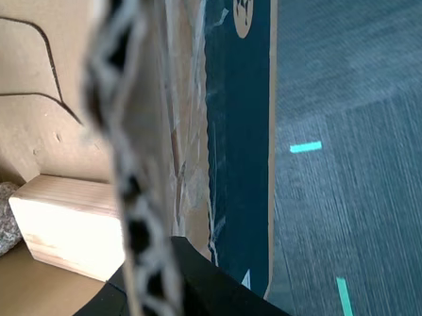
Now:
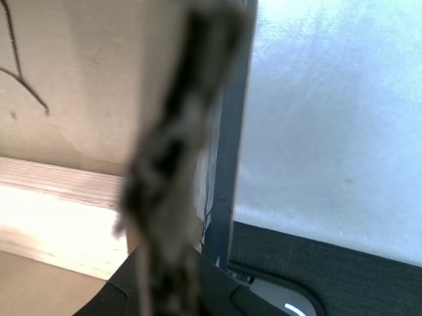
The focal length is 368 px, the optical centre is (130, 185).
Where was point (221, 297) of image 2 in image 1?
on the gripper
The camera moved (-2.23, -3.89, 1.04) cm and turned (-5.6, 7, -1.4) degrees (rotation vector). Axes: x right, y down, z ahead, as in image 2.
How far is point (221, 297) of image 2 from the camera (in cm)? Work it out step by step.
Same point in image 1: it moves with the camera, so can't triangulate
Depth ≈ 6.8 cm
